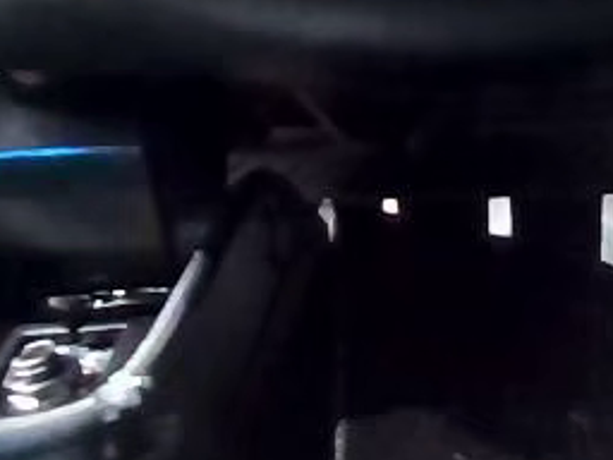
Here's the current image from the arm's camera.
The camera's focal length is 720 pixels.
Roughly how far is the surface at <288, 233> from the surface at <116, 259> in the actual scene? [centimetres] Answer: 1.5 centimetres
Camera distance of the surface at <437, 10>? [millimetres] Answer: 54 millimetres
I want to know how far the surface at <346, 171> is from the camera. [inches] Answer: 2.9 inches
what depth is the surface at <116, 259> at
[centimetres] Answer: 6.4 centimetres
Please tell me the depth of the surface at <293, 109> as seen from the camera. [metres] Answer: 0.065 metres
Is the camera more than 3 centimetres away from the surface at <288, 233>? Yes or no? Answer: yes
